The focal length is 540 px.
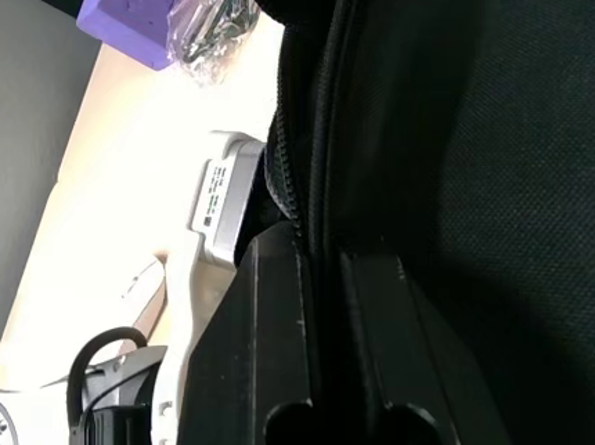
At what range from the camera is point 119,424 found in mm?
170

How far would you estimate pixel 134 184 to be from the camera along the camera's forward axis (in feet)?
1.620

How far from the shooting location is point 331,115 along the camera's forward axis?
0.280ft

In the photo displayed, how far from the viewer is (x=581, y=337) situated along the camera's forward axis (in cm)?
8.8

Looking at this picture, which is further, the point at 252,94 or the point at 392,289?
the point at 252,94

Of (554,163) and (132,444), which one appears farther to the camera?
(132,444)

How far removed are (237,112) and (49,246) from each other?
34.6cm

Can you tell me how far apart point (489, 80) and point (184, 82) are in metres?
0.415

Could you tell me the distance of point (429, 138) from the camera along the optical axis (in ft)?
0.362

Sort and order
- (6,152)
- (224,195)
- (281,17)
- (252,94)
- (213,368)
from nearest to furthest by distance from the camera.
(213,368) → (281,17) → (224,195) → (252,94) → (6,152)

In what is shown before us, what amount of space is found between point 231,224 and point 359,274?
0.283ft

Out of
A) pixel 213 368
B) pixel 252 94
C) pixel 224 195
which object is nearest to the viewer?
pixel 213 368

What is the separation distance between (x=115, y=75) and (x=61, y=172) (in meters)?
0.146

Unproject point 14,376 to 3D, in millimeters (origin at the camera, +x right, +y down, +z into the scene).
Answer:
(-296, 162, 561)

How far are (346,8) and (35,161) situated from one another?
2.398 feet

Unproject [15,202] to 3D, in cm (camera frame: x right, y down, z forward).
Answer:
(-37.2, -2.6, 69.4)

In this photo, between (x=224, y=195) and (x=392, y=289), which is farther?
(x=224, y=195)

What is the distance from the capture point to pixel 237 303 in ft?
0.235

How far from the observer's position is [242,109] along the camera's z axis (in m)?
0.396

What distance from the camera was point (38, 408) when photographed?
20.4 cm

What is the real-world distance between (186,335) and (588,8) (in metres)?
0.124

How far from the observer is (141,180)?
48.4cm

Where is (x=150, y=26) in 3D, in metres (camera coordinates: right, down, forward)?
(-0.139, -0.184, 0.498)
